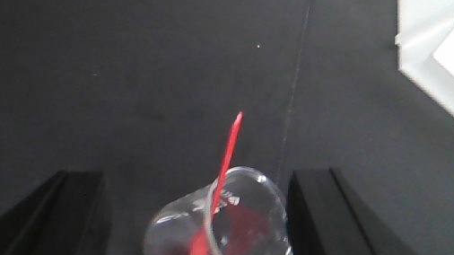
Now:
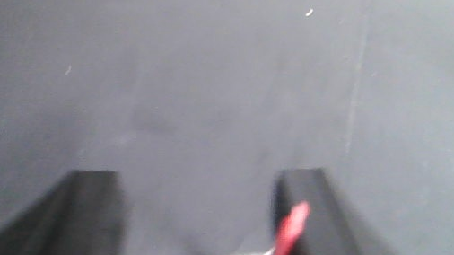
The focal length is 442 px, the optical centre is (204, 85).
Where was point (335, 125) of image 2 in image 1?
[275, 125]
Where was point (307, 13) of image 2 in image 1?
[257, 46]
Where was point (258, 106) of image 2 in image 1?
[221, 107]
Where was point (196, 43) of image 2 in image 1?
[178, 62]
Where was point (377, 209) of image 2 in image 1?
hidden
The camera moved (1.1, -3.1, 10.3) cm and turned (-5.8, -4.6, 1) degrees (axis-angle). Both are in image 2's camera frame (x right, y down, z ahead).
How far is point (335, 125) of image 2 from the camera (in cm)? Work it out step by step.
Match in image 1: (275, 125)
Lens distortion: small
With the camera's turn undone = (275, 125) rotated by (5.8, 4.6, -1) degrees = (312, 79)
Disparity in y = 79 − 125 = -46 px
Pixels from centre = 79 − 85 = -6 px
Depth = (focal length × move down − pixels from centre × move ahead) / disparity = (442 × (-3.1) − (-6) × 10.3) / (-46) = (-1370.2 − (-61.8)) / (-46) = -1308.4 / (-46) = 28.4 cm
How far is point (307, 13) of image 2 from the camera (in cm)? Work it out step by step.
Match in image 1: (257, 46)
Lens distortion: small
With the camera's turn undone = (257, 46) rotated by (5.8, 4.6, -1) degrees = (293, -2)
Disparity in y = -2 − 13 = -15 px
Pixels from centre = -2 − 85 = -87 px
Depth = (focal length × move down − pixels from centre × move ahead) / disparity = (442 × (-3.1) − (-87) × 10.3) / (-15) = (-1370.2 − (-896.1)) / (-15) = -474.1 / (-15) = 31.6 cm
